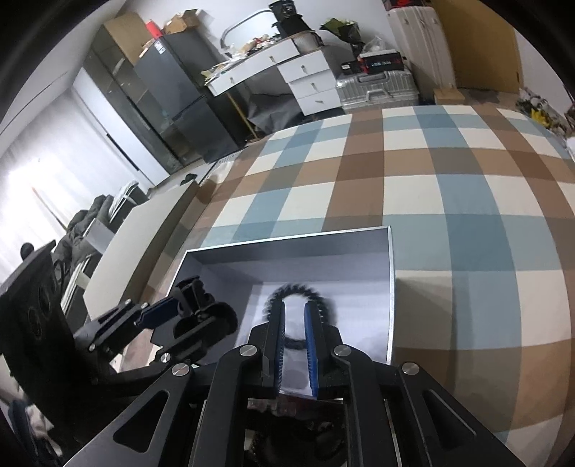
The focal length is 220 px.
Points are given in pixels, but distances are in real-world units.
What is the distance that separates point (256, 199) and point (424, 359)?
0.299 m

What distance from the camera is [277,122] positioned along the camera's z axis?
5.257ft

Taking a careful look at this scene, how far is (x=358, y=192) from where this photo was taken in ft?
0.801

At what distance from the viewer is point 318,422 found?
0.117 m

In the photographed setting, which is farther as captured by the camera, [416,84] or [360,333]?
[416,84]

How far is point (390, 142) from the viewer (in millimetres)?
279

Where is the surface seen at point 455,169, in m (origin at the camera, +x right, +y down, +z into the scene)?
(0.192, -0.095, 0.199)

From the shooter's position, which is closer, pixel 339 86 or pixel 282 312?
pixel 282 312

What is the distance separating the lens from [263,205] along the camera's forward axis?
0.310 meters

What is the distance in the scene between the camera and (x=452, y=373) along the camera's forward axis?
0.339ft

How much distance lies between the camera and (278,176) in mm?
343

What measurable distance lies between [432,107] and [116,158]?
3610 mm

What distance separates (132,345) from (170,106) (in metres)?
2.161

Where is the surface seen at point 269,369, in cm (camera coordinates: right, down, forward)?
(-0.9, 4.2, 7.0)

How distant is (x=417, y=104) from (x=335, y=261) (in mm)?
1360

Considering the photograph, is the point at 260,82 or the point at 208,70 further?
the point at 260,82

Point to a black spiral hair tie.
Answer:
[312,294]

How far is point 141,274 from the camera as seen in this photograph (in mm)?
304
